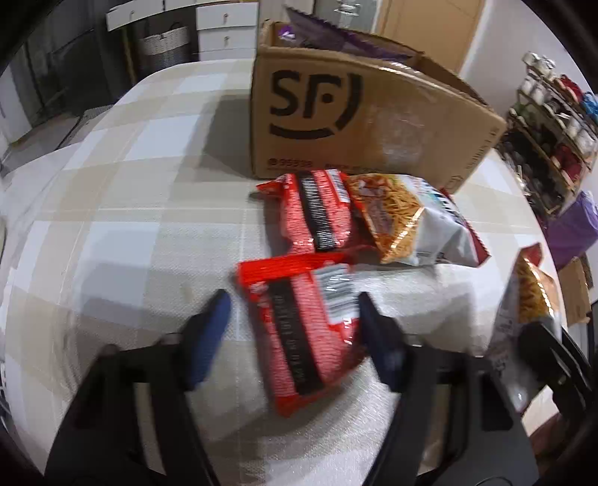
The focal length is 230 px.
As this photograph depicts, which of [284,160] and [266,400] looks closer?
[266,400]

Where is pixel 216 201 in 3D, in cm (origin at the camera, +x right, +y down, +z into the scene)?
(-6.0, -2.9, 17.4)

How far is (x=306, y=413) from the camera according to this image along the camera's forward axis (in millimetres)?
102

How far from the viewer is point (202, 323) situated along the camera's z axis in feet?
0.28

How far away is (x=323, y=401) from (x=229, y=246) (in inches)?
4.57

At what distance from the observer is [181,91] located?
0.27 m

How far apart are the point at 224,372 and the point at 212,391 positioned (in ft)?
0.04

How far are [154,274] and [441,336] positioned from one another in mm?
207

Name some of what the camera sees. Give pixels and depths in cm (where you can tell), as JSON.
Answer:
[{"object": "red snack pack", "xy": [306, 329]}, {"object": "desk", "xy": [124, 208], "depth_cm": 15.5}]

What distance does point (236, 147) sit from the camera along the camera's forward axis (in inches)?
8.23

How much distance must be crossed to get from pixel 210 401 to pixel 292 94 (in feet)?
0.60

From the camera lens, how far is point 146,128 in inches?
8.31

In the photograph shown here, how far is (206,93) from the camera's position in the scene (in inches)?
10.47

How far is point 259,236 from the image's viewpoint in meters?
0.16

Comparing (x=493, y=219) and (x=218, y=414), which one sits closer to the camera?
(x=218, y=414)

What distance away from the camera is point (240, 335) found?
121 mm

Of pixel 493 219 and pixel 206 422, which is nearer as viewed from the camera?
pixel 206 422

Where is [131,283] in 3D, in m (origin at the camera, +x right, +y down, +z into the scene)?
(-0.111, 0.031, 0.128)
